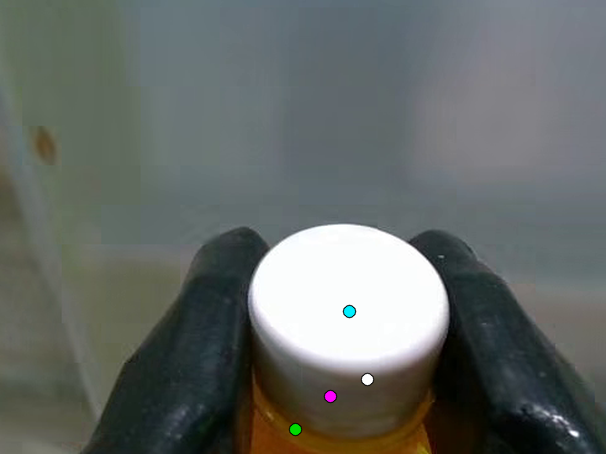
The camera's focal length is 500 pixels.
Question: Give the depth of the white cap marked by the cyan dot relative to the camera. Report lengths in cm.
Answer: 6.7 centimeters.

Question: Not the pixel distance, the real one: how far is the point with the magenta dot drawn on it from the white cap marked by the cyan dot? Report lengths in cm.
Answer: 1.1 centimeters.

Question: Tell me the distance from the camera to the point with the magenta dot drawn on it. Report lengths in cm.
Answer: 6.5 centimeters.

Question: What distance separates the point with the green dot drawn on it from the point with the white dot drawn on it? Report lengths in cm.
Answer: 1.6 centimeters.

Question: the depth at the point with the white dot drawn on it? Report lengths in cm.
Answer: 6.3 centimeters.

